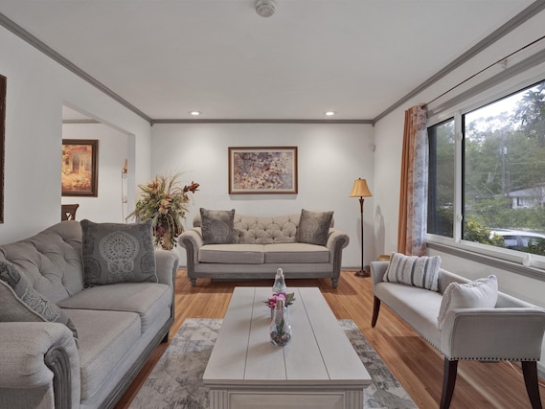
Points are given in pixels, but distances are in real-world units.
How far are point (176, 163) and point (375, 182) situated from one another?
133 inches

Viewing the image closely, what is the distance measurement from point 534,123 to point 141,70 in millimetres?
3523

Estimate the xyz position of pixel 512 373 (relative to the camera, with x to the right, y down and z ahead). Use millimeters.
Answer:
(1662, 1167, 2268)

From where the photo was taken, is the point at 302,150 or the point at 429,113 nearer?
the point at 429,113

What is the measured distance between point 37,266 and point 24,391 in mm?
1096

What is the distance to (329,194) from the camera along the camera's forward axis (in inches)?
216

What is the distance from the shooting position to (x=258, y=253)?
14.0 ft

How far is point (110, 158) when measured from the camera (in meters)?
5.59

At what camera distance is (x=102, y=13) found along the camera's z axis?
2.32 metres

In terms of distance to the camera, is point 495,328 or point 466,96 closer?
point 495,328

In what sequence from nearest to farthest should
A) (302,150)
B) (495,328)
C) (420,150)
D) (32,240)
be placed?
(495,328) < (32,240) < (420,150) < (302,150)

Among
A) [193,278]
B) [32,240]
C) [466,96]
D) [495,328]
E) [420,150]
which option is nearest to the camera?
[495,328]

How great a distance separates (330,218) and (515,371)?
107 inches

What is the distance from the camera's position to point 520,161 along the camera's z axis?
8.35 feet

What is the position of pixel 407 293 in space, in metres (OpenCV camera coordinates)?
(1.07, 0.71, 2.58)

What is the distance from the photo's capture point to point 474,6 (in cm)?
227

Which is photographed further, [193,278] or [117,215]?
[117,215]

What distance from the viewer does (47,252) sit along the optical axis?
2216 mm

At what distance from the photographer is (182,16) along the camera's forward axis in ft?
7.76

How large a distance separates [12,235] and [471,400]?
133 inches

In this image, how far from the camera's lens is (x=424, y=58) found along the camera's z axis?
10.2 ft

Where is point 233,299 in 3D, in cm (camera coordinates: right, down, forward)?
(-31, 73, 248)

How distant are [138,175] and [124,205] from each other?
98cm
